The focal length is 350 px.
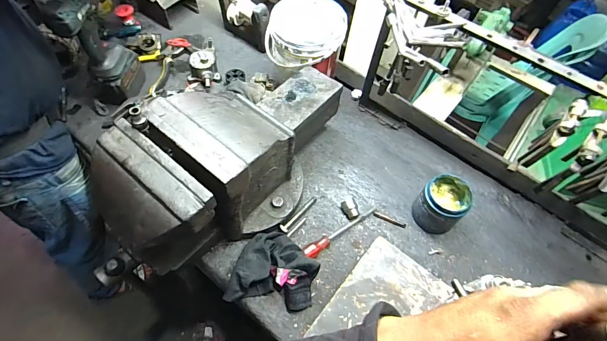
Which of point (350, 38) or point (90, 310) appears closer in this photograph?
point (350, 38)

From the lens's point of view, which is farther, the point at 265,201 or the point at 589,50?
the point at 589,50

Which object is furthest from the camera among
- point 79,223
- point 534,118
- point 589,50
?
point 589,50

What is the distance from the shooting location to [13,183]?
29.33 inches

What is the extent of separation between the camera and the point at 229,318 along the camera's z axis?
1.389m

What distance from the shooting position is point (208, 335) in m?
1.366

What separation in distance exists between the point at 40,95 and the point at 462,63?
1.154 metres

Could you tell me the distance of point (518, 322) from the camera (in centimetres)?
23.1

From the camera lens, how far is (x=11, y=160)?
71.1 cm

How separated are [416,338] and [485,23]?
972 millimetres

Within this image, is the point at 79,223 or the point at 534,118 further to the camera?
the point at 534,118

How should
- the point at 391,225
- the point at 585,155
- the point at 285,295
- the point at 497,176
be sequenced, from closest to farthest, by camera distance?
the point at 585,155
the point at 285,295
the point at 391,225
the point at 497,176

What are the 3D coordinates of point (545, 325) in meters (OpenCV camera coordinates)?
(0.155, 0.099, 0.228)

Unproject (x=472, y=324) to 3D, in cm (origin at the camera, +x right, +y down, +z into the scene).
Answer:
(11.8, 10.7, 24.6)

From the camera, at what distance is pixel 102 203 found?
51.4 centimetres

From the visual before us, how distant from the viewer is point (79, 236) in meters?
1.003

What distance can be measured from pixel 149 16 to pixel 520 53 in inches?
39.25

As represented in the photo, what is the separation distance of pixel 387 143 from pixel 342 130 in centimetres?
12.1

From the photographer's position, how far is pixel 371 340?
0.266 meters

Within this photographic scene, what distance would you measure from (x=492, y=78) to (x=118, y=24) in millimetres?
1663

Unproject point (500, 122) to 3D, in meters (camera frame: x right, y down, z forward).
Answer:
(0.929, -0.227, 1.651)

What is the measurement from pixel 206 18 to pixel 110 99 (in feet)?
1.409

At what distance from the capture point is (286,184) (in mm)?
746
